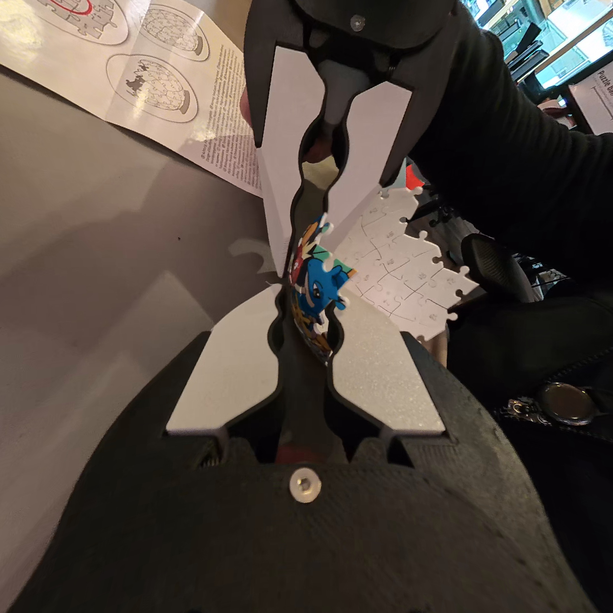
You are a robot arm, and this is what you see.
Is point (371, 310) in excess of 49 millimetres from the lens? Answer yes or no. Yes.
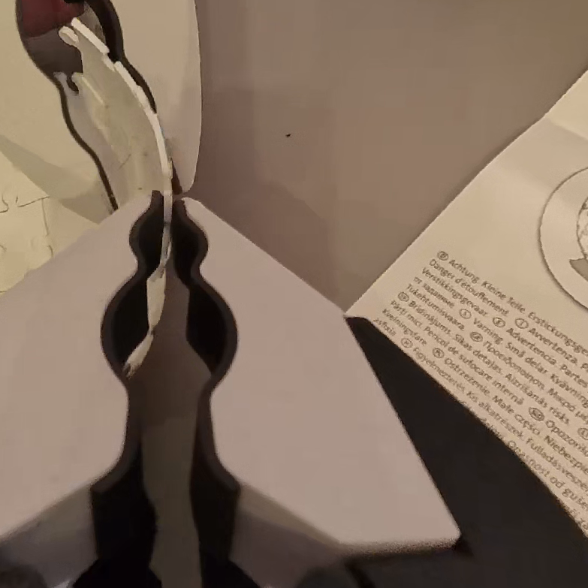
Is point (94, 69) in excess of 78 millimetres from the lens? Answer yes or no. Yes.
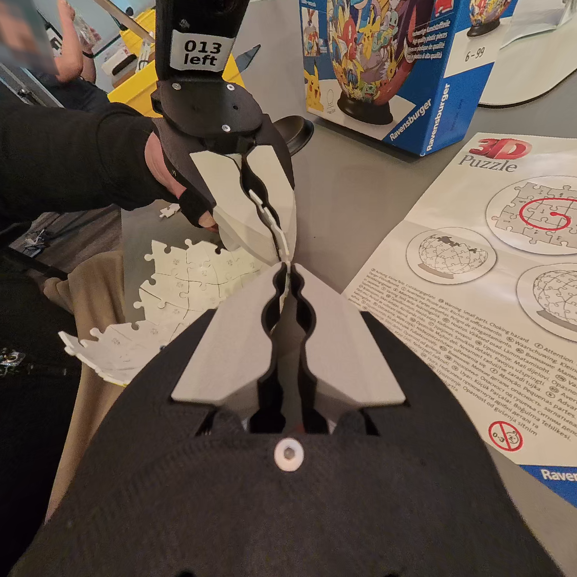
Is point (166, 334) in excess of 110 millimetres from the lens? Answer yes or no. Yes.
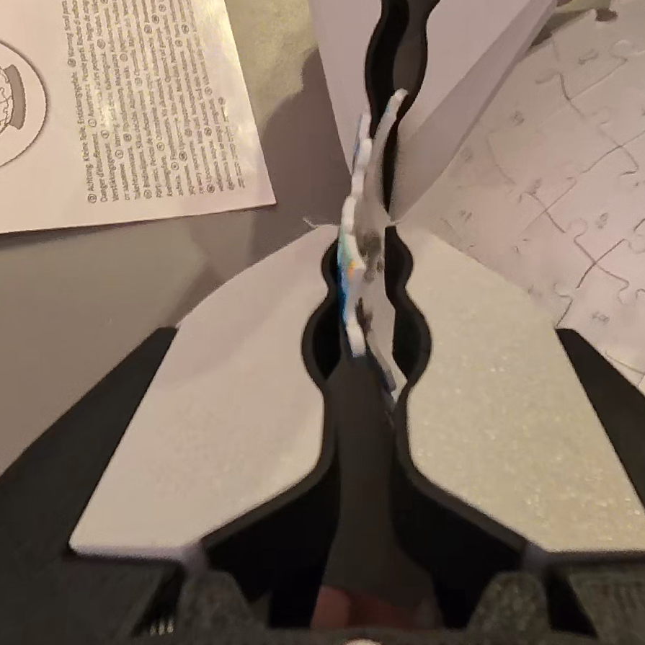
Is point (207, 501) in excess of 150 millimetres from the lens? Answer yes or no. No.
